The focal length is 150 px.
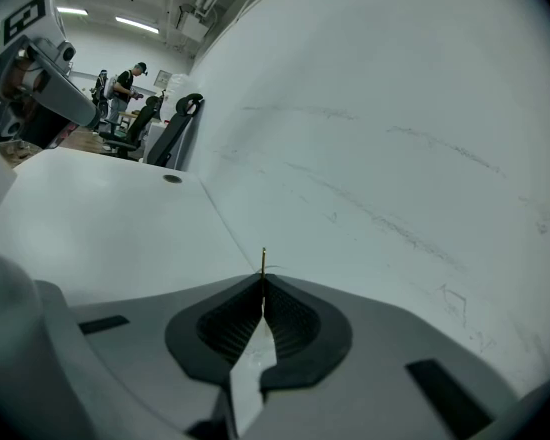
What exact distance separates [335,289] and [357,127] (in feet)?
0.725

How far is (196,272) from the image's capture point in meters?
0.229

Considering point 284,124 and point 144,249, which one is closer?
point 144,249

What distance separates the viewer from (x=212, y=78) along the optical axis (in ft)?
2.431

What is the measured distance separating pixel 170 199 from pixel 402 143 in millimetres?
491

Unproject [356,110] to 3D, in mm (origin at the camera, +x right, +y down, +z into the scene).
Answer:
(118, -152, 168)

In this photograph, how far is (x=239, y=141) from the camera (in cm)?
38.0

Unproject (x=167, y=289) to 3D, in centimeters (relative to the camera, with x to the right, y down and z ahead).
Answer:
(-14.8, 10.1, 17.8)

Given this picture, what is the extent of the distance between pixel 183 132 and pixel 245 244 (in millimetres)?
1299

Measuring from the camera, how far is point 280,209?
0.265 metres

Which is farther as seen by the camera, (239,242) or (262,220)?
(239,242)

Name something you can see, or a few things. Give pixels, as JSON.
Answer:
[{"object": "spoon", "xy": [263, 258]}]

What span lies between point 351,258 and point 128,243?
338 millimetres

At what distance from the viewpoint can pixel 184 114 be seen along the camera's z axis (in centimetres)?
72.6

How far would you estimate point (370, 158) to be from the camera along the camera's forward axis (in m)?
0.162

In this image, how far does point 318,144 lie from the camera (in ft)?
0.702

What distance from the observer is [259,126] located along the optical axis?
319 mm

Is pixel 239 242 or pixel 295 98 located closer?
pixel 295 98
